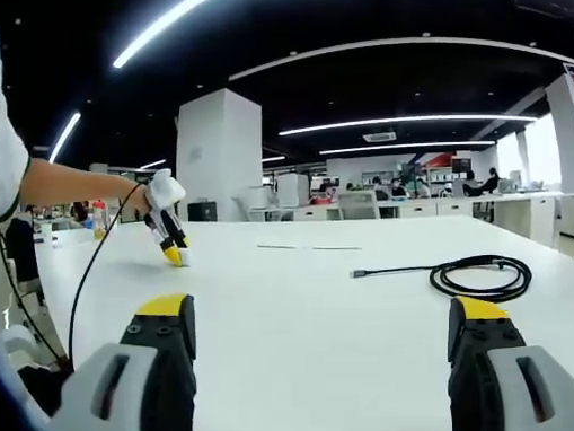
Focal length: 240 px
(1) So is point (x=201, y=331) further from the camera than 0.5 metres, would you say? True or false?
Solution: False.
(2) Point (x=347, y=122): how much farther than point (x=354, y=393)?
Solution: 4.8 metres.
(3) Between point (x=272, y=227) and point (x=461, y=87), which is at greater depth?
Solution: Point (x=461, y=87).
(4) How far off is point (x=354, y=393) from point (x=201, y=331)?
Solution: 0.2 metres.
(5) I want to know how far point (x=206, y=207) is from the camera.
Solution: 3.2 metres.
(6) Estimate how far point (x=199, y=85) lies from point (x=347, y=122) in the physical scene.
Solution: 3.3 metres.
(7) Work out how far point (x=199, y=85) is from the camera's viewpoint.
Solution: 3.2 metres.
